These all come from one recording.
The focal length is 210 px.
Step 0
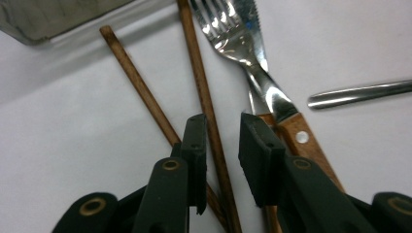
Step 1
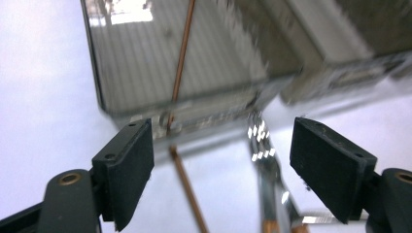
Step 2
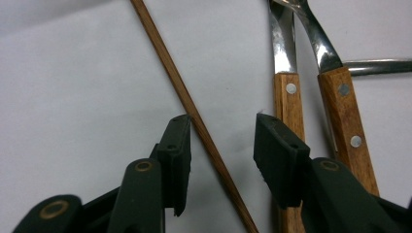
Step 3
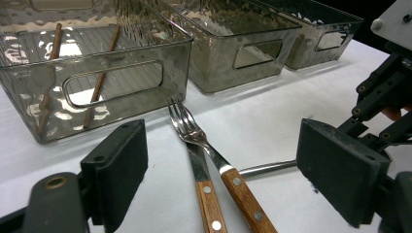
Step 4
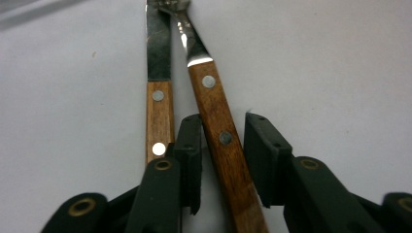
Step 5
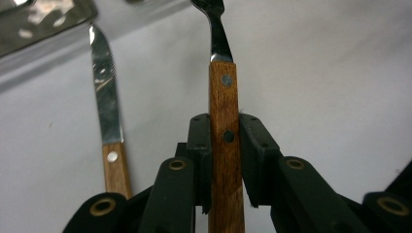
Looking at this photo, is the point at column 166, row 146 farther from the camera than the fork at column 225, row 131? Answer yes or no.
yes
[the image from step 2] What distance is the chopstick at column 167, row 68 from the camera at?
11.8 centimetres
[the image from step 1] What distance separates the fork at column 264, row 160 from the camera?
21.1 centimetres
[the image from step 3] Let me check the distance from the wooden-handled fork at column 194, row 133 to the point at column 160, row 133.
3.4 centimetres
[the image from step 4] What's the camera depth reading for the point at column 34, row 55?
12.3 centimetres
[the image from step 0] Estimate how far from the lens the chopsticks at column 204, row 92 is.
12.5 centimetres
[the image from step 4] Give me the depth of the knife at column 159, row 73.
11.7 centimetres
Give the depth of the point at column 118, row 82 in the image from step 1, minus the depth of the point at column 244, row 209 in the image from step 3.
7.2 centimetres
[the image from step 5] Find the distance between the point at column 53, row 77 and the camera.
15.3 centimetres
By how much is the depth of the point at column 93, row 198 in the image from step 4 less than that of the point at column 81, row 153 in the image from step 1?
13.2 centimetres
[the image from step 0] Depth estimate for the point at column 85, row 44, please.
12.7 centimetres
